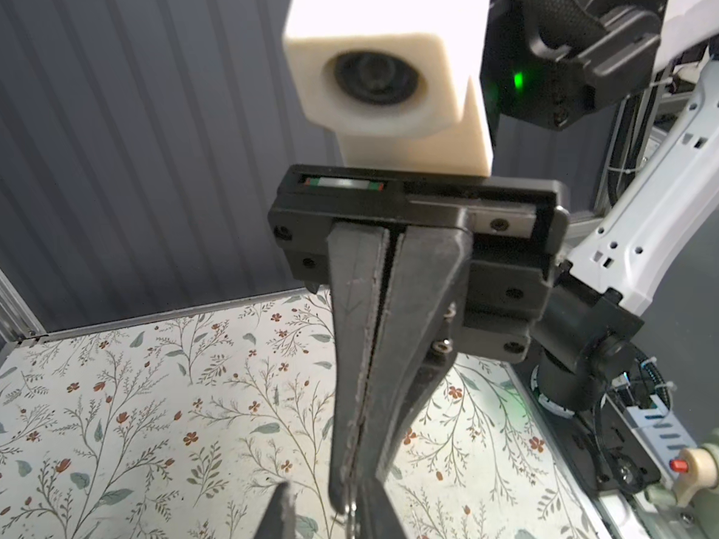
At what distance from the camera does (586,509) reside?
387 mm

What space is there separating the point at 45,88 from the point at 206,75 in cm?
20.1

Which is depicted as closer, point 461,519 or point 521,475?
point 461,519

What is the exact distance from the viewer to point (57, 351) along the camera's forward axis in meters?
0.588

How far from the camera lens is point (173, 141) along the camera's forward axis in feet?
1.784

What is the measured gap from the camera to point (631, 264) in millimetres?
356

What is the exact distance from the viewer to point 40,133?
0.507 m

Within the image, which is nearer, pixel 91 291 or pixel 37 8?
pixel 37 8

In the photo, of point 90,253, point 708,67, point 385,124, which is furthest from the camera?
point 90,253

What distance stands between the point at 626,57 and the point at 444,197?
12.0 centimetres

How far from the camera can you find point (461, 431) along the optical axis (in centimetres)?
45.0

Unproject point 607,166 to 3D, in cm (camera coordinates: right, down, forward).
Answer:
(39.7, -15.6, 70.0)

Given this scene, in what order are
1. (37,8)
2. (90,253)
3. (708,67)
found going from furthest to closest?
(90,253), (37,8), (708,67)

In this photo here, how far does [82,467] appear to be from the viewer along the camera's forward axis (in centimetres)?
44.5

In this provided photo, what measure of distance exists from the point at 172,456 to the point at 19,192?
0.419m

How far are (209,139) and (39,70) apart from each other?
0.211 metres

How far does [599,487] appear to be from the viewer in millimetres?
393

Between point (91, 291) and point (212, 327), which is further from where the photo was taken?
point (91, 291)

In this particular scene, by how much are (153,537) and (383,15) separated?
0.473 m

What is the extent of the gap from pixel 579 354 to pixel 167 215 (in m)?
0.556

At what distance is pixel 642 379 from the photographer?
0.481 meters

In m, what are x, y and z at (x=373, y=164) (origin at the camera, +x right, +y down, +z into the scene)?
(0.004, -0.037, 0.157)

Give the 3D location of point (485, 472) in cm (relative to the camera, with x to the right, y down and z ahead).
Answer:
(12.2, 18.7, 41.6)
